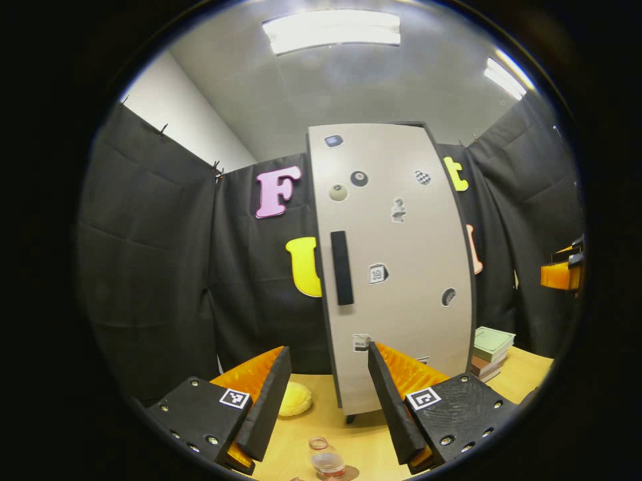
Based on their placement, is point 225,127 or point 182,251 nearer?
point 182,251

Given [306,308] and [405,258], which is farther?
[306,308]

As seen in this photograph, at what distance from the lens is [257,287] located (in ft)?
3.497

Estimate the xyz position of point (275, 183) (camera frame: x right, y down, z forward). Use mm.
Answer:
(-279, -398, 1244)

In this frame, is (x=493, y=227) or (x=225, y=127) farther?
(x=225, y=127)

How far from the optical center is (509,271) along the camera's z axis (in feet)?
2.859

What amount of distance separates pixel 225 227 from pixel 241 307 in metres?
0.561

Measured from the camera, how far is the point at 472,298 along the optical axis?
1.350 ft

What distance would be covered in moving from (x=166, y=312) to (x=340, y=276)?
953mm

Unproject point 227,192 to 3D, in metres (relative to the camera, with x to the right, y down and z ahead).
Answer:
(-0.663, -0.387, 1.362)

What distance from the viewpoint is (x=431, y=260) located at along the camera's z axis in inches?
17.91

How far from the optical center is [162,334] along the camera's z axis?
2.401 ft

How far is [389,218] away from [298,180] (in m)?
0.860

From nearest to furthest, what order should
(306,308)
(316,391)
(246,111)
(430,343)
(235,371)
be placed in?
(235,371) < (430,343) < (316,391) < (306,308) < (246,111)

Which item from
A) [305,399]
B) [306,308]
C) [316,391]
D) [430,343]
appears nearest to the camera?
[430,343]

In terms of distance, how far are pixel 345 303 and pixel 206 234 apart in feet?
3.754

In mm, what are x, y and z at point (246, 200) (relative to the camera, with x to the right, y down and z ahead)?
(-474, -286, 1272)

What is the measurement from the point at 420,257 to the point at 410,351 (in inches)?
10.48

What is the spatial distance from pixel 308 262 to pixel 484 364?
95.2 centimetres

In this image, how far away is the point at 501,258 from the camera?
918 millimetres

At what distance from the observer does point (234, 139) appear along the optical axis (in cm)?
256.5

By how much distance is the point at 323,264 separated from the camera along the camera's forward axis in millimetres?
508

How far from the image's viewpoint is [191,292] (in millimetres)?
1018
